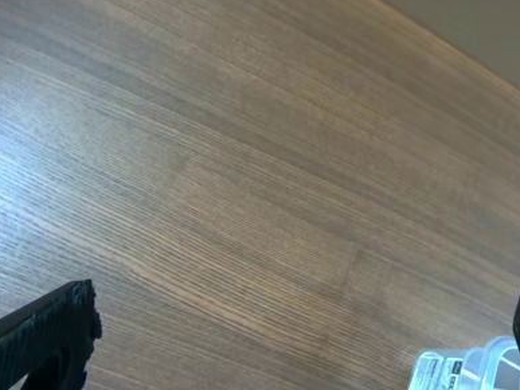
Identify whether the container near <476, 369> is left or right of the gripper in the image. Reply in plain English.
With respect to the fingers, the container near <476, 369> is located on the right.
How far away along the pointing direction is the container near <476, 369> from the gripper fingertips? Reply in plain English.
Moving straight along its axis, the tool tip reaches the level of the container near <476, 369> after 0.12 metres.
